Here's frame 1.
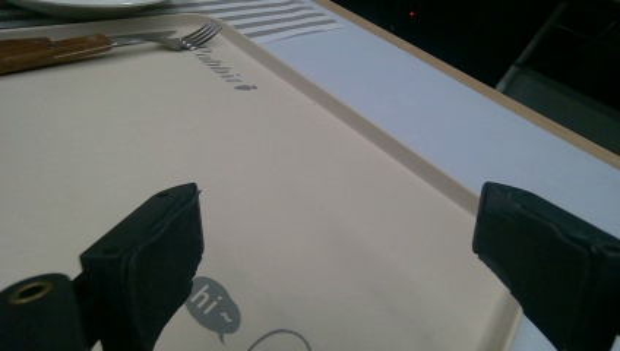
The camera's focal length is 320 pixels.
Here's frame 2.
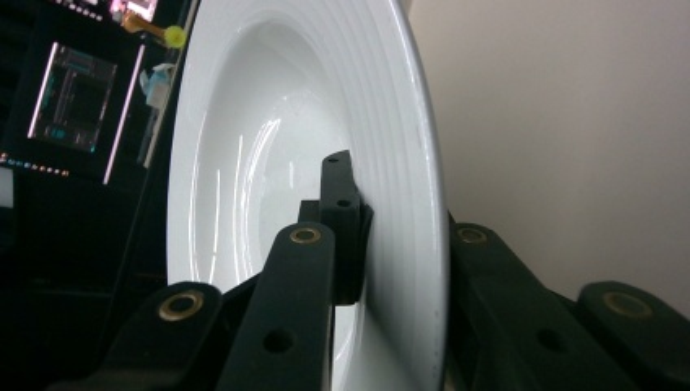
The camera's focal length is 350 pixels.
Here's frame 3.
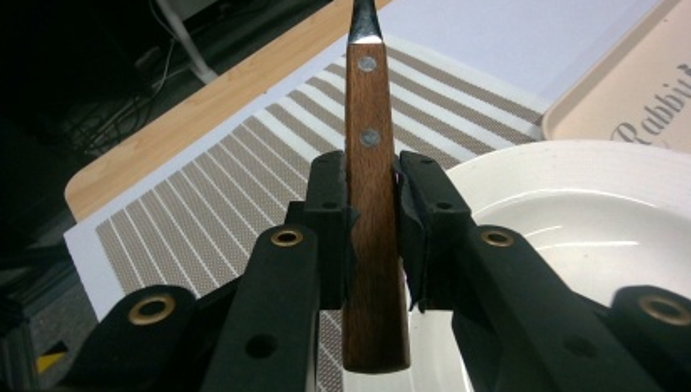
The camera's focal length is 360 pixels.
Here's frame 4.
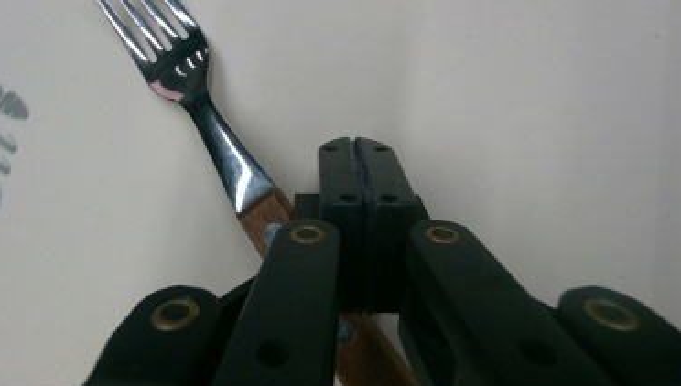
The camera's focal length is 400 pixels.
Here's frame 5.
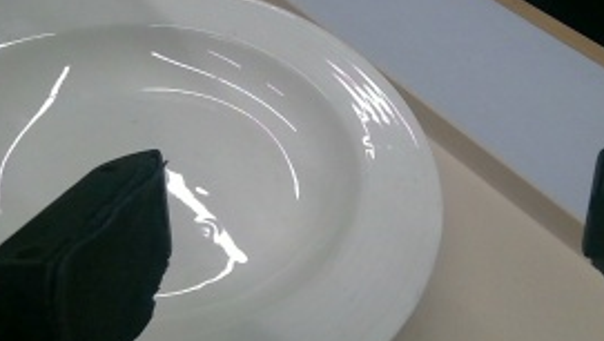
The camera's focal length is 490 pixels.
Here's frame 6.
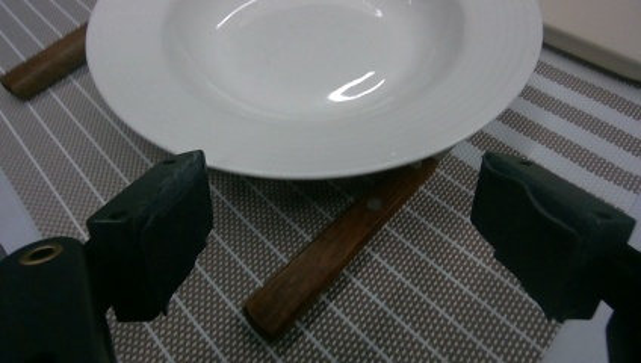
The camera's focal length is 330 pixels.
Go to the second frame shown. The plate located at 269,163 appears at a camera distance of 19 cm.
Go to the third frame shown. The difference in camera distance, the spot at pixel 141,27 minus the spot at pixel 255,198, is 115 cm.
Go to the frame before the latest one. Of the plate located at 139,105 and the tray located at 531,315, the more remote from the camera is the plate.
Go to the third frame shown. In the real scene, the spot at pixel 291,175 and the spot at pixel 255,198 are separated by 3 cm, point to point.
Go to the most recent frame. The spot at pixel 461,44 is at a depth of 16 cm.
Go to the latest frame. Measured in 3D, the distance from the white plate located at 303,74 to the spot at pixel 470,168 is 10 cm.
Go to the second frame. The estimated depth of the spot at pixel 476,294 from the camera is 6 cm.
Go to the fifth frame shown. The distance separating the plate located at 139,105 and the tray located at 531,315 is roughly 20 cm.
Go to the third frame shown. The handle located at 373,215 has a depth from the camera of 10 cm.
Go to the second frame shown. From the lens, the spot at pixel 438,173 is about 7 cm away.
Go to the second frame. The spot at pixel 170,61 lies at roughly 129 cm from the camera.
